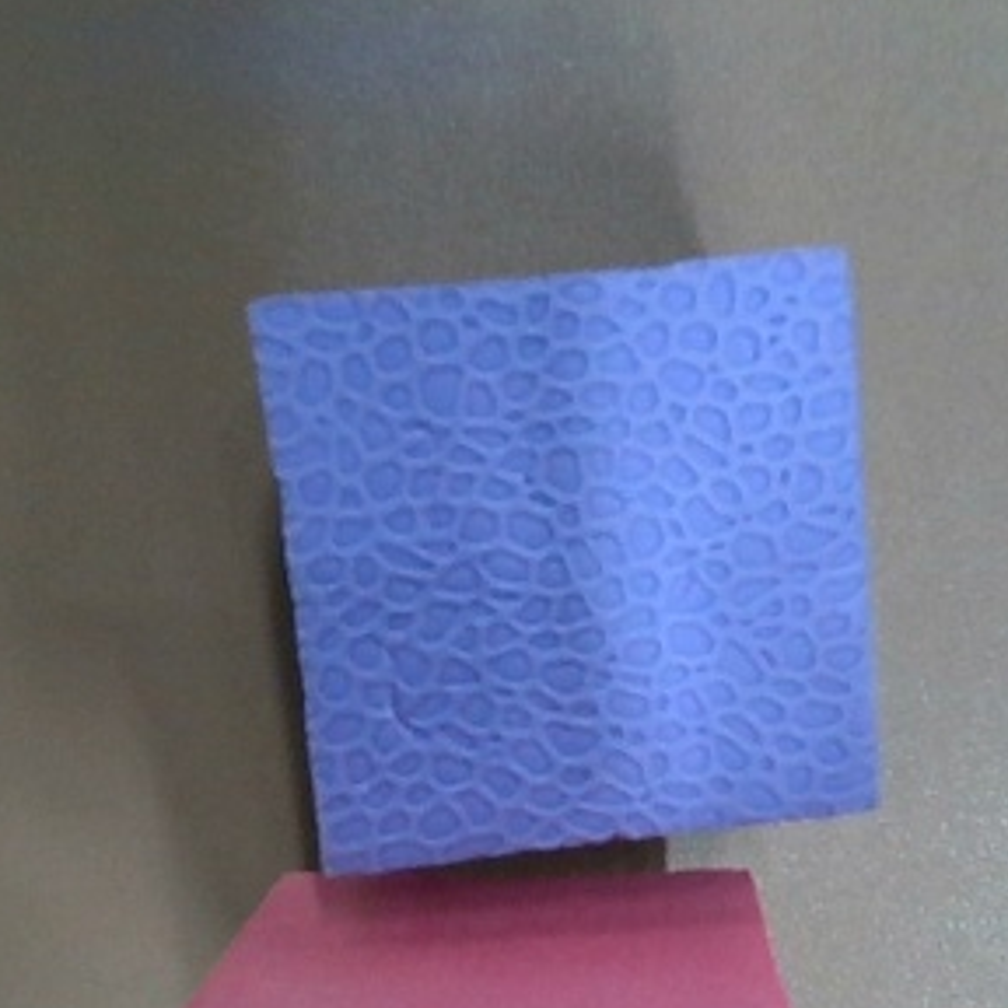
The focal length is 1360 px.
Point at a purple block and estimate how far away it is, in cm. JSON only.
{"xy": [572, 491], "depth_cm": 13.4}
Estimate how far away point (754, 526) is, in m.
0.14
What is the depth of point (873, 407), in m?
0.20
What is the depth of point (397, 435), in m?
0.13
